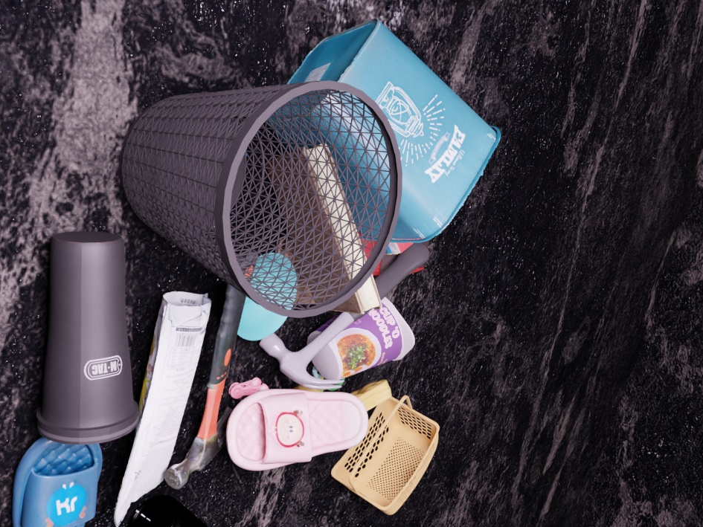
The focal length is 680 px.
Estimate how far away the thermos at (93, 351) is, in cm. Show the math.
Edge pixels: (88, 232), (86, 444)
Physical size parallel to the image plane ≈ 22.5 cm
Size in pixels = sqrt((88 - 86)^2 + (444 - 232)^2) = 212 px
Depth = focal length * physical size / size in pixels = 680 * 22.5 / 212 = 72.2 cm
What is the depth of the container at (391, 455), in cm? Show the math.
Edge pixels: (408, 396), (345, 486)
Physical size parallel to the image plane ≈ 19.7 cm
Size in pixels = sqrt((408 - 345)^2 + (486 - 396)^2) = 110 px
Depth = focal length * physical size / size in pixels = 680 * 19.7 / 110 = 121.8 cm
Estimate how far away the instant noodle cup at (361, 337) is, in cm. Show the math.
Edge pixels: (321, 377), (401, 314)
Physical size parallel to the image plane ≈ 15.8 cm
Size in pixels = sqrt((401 - 321)^2 + (377 - 314)^2) = 102 px
Depth = focal length * physical size / size in pixels = 680 * 15.8 / 102 = 105.3 cm
